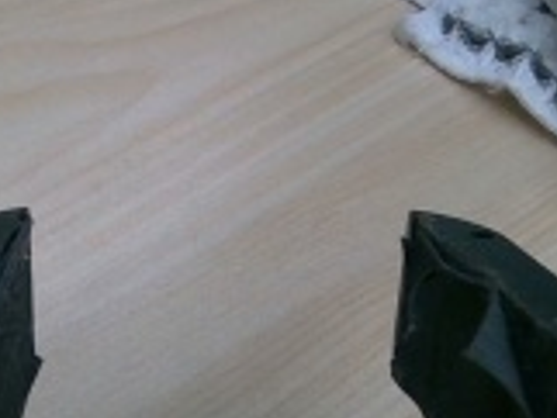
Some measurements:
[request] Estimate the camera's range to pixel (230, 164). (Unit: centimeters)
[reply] 18.1 centimeters
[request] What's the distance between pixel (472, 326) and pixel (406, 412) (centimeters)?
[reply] 6.7 centimeters
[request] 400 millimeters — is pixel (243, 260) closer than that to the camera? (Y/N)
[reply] Y
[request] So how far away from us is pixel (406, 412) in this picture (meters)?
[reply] 0.152 meters
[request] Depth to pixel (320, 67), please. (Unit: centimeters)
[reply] 21.1 centimeters
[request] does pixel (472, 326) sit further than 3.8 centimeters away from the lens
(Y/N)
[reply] Y
